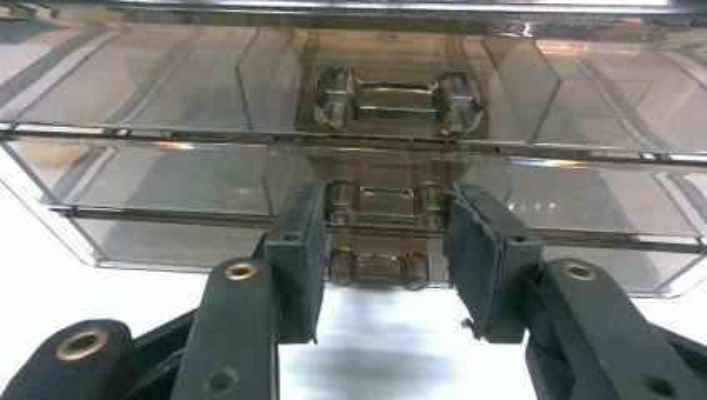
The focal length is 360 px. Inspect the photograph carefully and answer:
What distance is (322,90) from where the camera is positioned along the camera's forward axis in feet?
0.22

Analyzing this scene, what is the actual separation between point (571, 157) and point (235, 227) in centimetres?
9.0

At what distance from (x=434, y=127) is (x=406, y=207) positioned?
25mm

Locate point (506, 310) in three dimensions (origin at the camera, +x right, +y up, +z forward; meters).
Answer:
(0.031, -0.022, 0.073)

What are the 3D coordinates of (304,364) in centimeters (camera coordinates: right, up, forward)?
(-1.7, -5.6, 12.4)

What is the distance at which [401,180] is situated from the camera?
89 mm

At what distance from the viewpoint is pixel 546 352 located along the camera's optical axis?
0.07 meters

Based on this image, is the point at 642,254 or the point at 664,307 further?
the point at 664,307

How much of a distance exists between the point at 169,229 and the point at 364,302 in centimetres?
7.4

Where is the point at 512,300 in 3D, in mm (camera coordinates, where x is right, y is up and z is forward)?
(32, -20, 73)

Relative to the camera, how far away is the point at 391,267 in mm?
113

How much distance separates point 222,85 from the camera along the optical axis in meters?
0.07

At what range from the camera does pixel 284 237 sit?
0.07 metres

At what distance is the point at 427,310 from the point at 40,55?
13.2 cm

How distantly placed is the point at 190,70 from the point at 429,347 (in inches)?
4.44

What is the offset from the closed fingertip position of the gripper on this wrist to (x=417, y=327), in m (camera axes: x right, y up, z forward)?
(0.014, -0.039, 0.019)

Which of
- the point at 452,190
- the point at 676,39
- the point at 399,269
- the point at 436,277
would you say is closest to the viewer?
the point at 676,39

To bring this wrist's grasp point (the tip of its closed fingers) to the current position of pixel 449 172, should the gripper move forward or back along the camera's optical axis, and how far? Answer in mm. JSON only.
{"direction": "back", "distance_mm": 26}

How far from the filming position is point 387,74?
0.07 m

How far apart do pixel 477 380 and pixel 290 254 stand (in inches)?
3.50

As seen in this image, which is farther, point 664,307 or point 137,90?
point 664,307

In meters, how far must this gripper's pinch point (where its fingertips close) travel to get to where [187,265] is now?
0.08

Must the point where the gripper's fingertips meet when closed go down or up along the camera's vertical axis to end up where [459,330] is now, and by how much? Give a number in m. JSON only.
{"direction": "down", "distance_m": 0.040}

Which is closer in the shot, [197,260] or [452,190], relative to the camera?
[452,190]

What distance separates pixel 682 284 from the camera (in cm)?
12.1

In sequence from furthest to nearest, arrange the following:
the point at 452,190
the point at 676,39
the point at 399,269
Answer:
the point at 399,269
the point at 452,190
the point at 676,39

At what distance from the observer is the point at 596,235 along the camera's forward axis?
0.10 metres
